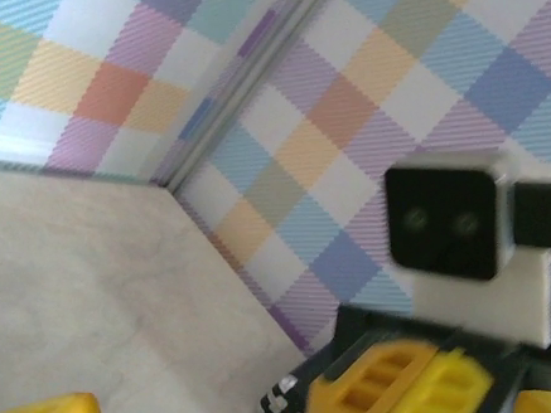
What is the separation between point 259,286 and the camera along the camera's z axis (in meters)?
0.848

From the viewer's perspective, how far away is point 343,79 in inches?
31.00

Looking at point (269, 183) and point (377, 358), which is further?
point (269, 183)

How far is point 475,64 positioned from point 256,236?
434mm

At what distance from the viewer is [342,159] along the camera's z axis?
78.4cm

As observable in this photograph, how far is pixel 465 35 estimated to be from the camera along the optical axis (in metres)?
0.701

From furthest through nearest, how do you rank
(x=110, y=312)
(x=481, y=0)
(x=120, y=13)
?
(x=481, y=0), (x=120, y=13), (x=110, y=312)

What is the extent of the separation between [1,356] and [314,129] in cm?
54.9

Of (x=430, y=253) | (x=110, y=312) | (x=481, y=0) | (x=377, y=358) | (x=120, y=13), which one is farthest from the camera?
(x=481, y=0)

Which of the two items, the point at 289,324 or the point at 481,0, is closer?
the point at 481,0

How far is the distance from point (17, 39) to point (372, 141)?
1.583 feet

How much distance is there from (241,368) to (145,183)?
403mm

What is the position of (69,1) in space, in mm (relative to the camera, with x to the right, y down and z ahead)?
(-227, -226, 569)

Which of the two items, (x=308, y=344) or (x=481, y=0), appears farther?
(x=308, y=344)

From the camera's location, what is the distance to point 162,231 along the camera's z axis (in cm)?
75.5

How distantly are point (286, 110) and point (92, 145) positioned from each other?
30.9 centimetres

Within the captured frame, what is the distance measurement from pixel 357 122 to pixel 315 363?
37.7 centimetres

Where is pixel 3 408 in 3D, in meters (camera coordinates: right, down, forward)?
(-0.212, 0.158, 0.386)

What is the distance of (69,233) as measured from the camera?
2.000ft

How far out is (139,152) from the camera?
0.824m

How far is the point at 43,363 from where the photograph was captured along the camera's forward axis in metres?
0.442

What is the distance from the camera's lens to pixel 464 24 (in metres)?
0.702

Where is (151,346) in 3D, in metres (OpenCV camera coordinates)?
(-0.136, 0.155, 0.545)
